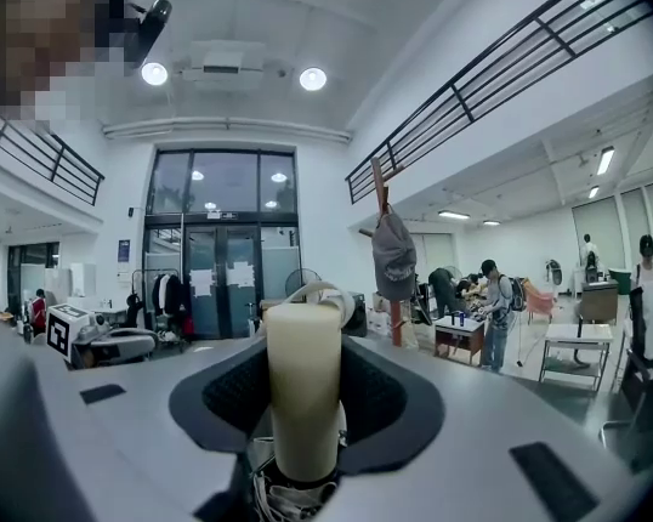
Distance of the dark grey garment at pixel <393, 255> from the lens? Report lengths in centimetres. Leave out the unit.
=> 47.5
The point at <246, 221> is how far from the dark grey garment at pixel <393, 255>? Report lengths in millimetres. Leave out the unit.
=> 3803
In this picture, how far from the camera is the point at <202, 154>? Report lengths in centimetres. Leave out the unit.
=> 337.4
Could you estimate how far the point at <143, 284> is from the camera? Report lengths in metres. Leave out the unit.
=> 2.784
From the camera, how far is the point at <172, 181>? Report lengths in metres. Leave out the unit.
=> 3.108
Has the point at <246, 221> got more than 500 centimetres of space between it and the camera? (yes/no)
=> No
